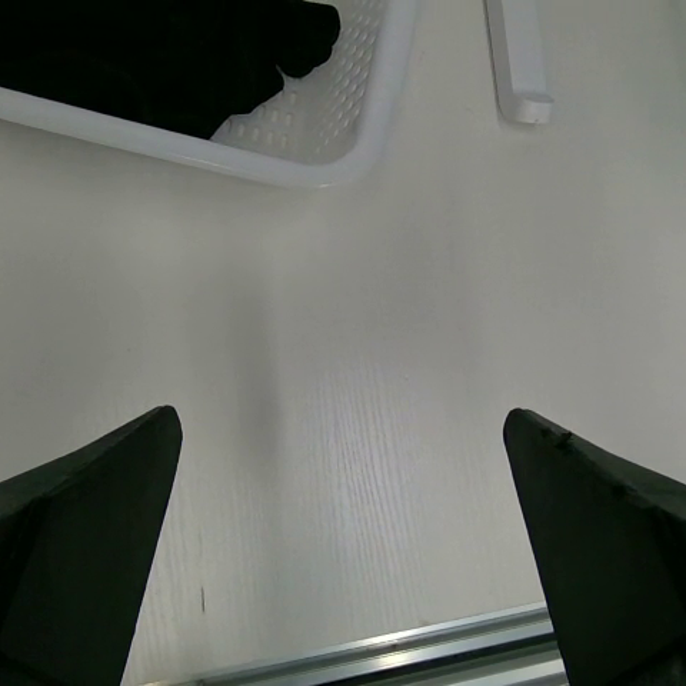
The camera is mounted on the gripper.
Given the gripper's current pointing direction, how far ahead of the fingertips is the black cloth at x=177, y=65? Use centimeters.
The black cloth at x=177, y=65 is 24 cm ahead.
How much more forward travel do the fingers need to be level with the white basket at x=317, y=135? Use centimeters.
The white basket at x=317, y=135 is 25 cm ahead.
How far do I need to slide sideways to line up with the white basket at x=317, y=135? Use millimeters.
23 mm to the left, approximately.
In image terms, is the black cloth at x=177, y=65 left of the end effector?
yes
